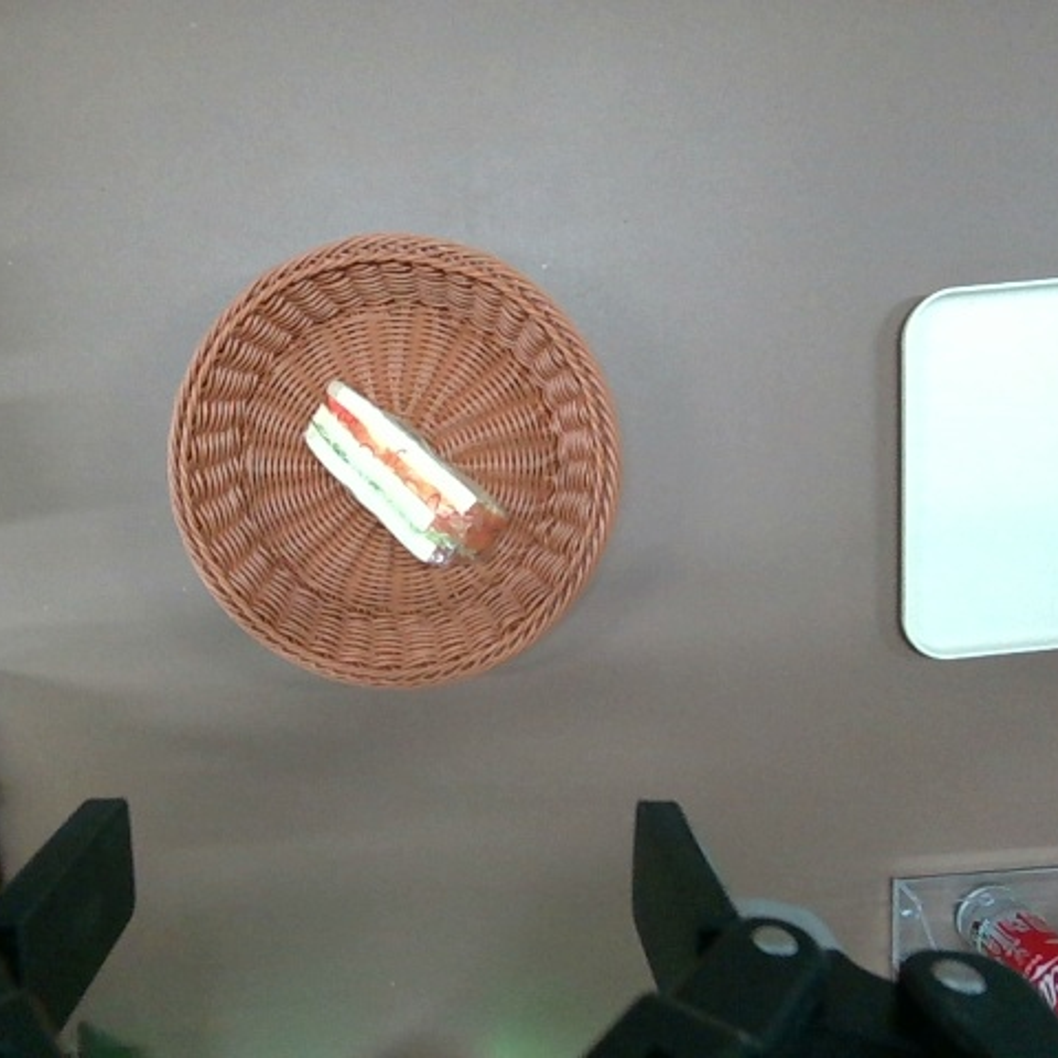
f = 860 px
Teleop here, how wide is the round woven wicker basket so I can set the jaws? Roughly is fine. Answer in a sentence. -> Width-wise, the round woven wicker basket comes in at 29 cm.
What depth does the camera see the triangular sandwich at? Roughly is fine. Answer in a sentence. -> The camera sees the triangular sandwich at a depth of 51 cm.
Looking at this photo, what's the depth of the round woven wicker basket? Roughly is fine. Answer in a sentence. -> From the lens, the round woven wicker basket is about 56 cm away.
